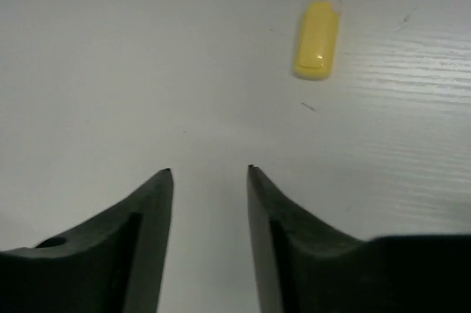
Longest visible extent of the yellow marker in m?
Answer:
0.046
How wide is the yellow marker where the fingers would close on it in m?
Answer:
0.022
